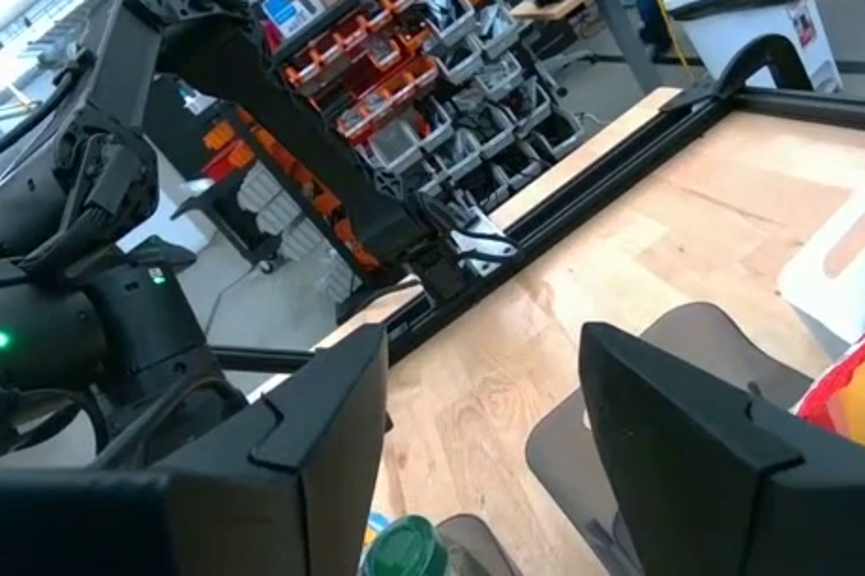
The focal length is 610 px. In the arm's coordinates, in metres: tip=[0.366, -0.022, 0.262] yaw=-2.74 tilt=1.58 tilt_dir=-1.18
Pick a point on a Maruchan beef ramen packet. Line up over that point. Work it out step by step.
Maruchan beef ramen packet: pixel (856, 404)
Where the gripper would land: below the image
Error right in the image ≈ 0.068 m
Error up in the image ≈ 0.073 m
Image right, in the arm's axes = (cos(yaw), sin(yaw)) = (cos(-2.74), sin(-2.74)) = (-0.920, -0.391)
Image up, in the arm's axes = (-sin(yaw), cos(yaw)) = (0.391, -0.920)
Move = error right × image right + error up × image up = 0.068 × (-0.920, -0.391) + 0.073 × (0.391, -0.920) = (-0.034, -0.094) m
Target = tip + move = (0.366, -0.022) + (-0.034, -0.094) = (0.332, -0.116) m
Distance to move = √((-0.034)² + (-0.094)²) = 0.100 m
Lined up already (within 0.02 m)? 0.100 ≥ 0.02, so no
